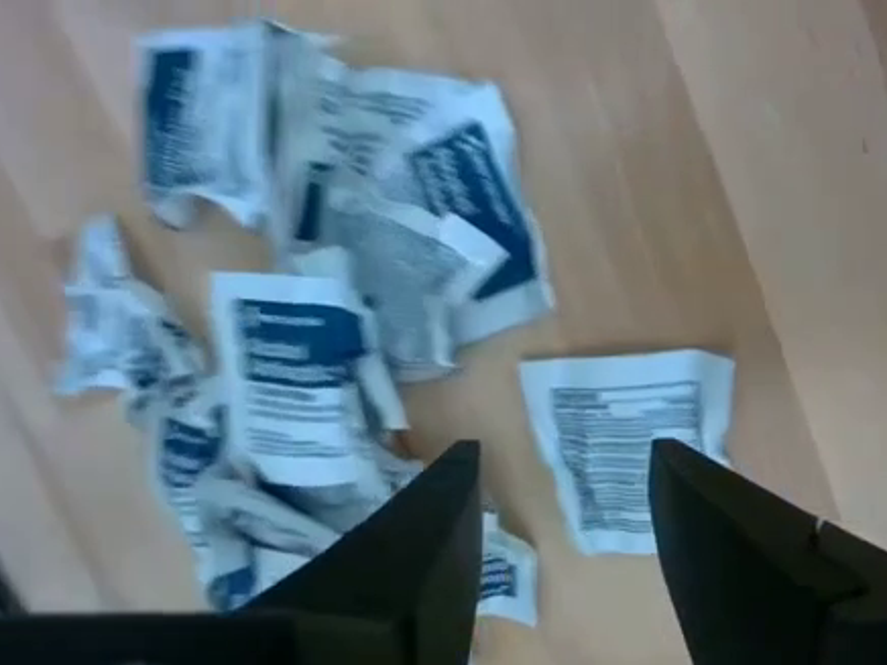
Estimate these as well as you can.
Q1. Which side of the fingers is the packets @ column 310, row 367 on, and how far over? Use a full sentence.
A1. Lining my fingers up with the packets @ column 310, row 367 takes a sideways move of 0.056 metres left.

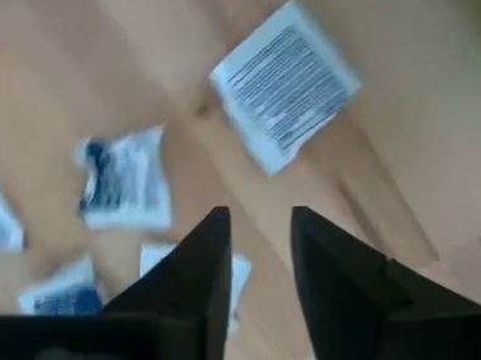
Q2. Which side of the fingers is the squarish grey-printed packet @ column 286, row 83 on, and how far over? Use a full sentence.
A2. Lining my fingers up with the squarish grey-printed packet @ column 286, row 83 takes a sideways move of 0.012 metres right.

